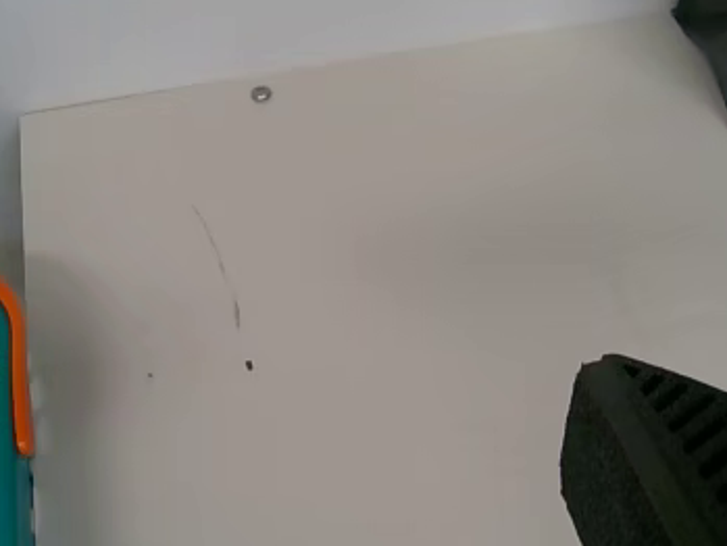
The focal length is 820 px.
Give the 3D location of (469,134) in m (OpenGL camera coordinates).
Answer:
(0.072, 0.095, -0.566)

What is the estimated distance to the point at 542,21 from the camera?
61.1cm

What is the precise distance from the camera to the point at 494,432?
45.8 centimetres

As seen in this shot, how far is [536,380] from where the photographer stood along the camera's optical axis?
476mm

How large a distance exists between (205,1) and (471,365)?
0.284 meters

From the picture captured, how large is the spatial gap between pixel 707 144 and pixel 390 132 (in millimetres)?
217

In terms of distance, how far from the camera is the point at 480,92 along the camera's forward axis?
584 millimetres

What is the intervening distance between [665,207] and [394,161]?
18.0cm

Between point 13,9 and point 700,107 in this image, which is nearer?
point 13,9

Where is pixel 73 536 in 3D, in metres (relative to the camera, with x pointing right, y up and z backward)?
(-0.154, -0.140, -0.420)

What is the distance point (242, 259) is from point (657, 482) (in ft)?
1.427

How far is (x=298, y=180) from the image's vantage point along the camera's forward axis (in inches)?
21.32

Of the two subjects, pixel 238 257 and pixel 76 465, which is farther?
pixel 238 257

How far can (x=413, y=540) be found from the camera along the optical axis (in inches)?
16.77

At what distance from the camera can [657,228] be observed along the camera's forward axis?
1.746ft

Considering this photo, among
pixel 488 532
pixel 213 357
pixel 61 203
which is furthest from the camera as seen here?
pixel 61 203

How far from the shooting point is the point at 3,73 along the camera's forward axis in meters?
0.524

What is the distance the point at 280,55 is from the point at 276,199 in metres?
0.112

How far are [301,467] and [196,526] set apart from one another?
64 millimetres

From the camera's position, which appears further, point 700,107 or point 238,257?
point 700,107

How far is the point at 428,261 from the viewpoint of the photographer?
0.513 metres

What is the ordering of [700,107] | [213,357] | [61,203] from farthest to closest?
[700,107] → [61,203] → [213,357]

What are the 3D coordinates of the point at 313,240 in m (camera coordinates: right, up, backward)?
(-0.032, 0.020, -0.518)
